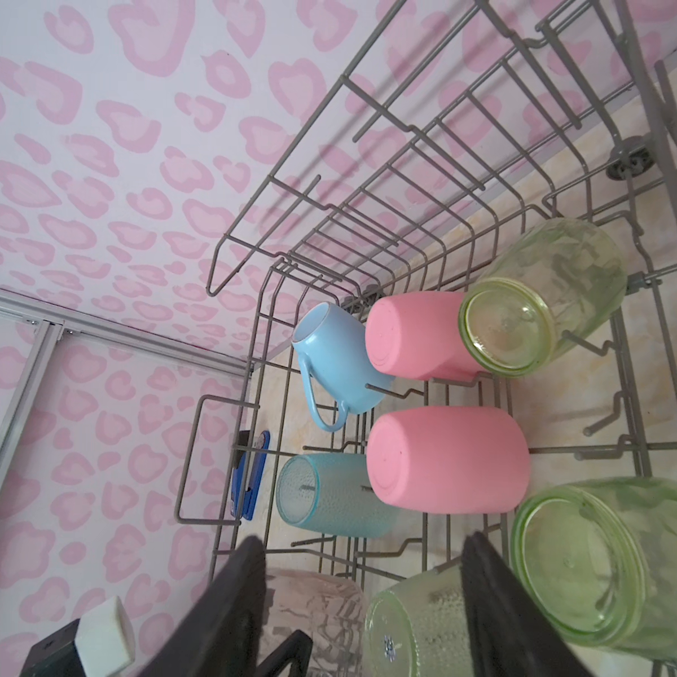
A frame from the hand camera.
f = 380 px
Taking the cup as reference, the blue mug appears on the left side in the photo.
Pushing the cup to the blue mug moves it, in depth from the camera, farther
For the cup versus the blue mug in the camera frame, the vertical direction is down.
